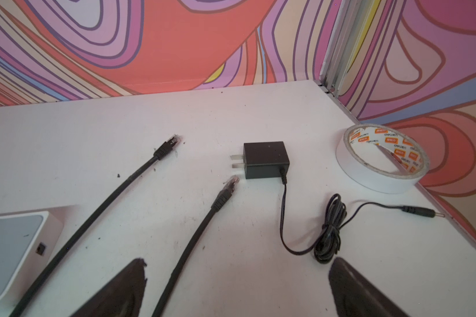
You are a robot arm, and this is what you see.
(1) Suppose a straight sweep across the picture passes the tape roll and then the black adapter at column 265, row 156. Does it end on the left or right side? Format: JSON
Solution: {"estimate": "left"}
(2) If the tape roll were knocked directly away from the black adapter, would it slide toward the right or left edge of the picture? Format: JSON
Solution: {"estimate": "right"}
